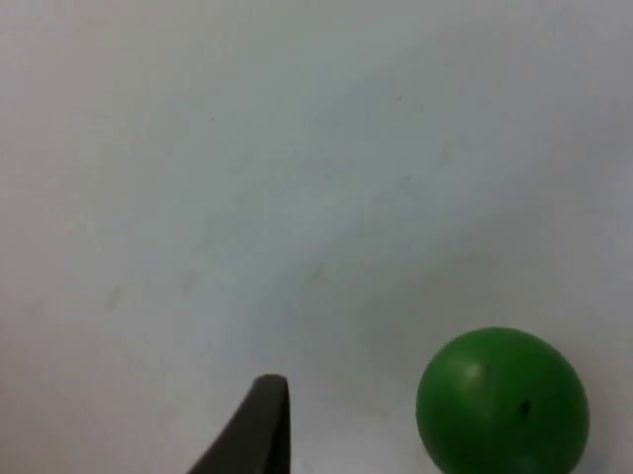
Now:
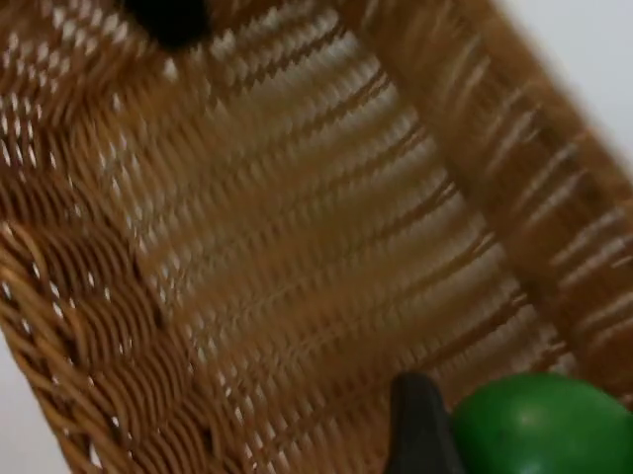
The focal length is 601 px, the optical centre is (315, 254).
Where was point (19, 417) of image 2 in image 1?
out of view
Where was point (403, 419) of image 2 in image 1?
on the gripper
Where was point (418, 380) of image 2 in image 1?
on the gripper
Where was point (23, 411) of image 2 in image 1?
out of view
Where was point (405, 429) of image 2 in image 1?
on the gripper
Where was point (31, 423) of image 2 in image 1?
out of view
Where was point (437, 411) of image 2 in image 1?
on the gripper
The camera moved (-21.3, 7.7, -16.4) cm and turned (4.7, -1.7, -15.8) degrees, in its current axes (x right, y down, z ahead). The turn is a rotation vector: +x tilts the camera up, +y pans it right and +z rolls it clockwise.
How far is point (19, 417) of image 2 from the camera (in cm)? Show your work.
In image 1: out of view, so can't triangulate
Depth ~ 30.2 cm
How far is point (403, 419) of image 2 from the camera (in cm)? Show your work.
In image 1: it moves with the camera, so can't triangulate
Depth ~ 9.6 cm
